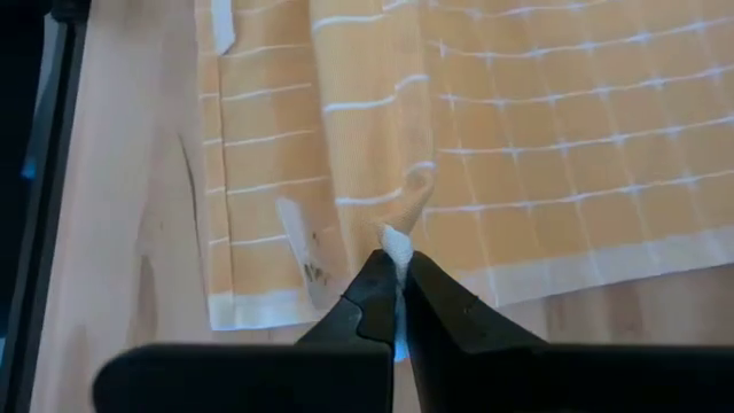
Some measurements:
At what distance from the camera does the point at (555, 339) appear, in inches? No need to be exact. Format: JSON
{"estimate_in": 8}
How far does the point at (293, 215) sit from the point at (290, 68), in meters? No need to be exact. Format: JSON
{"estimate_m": 0.09}
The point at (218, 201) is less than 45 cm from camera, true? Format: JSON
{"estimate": true}
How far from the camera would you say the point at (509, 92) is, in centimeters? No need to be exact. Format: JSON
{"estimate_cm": 23}
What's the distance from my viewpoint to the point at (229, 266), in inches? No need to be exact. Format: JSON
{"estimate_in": 8}
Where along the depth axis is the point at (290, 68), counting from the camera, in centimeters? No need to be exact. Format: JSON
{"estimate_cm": 23}
